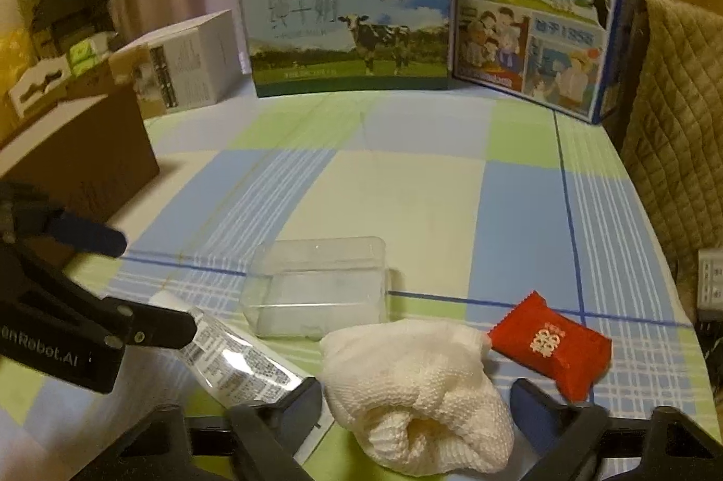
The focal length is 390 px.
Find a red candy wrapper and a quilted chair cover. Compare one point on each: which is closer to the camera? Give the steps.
Red candy wrapper: at (539, 339), depth ≈ 19.8 cm
Quilted chair cover: at (722, 125), depth ≈ 43.3 cm
Comparison: 19.8 < 43.3
Closer to the camera: red candy wrapper
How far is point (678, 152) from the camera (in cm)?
47.4
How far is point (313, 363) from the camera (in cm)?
21.2
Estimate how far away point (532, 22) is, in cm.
37.7
